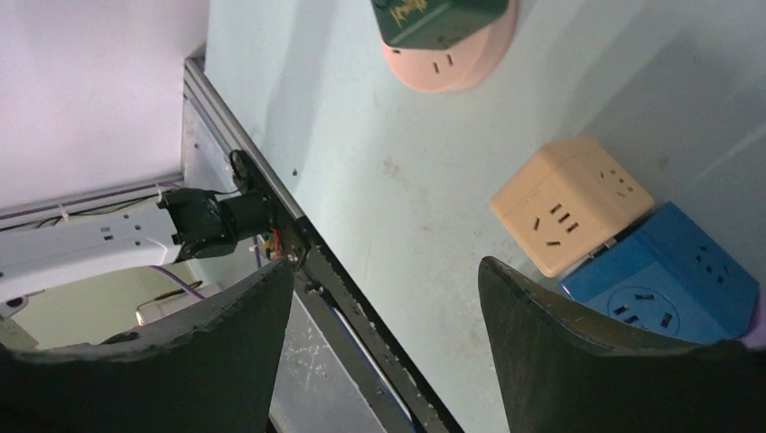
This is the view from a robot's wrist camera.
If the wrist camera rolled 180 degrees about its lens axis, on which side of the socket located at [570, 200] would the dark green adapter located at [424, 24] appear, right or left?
right
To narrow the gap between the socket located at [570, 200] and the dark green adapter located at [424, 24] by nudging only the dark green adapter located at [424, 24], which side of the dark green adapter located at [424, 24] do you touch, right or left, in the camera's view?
left
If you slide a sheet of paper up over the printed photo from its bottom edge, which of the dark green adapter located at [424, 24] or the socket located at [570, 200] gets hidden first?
the socket
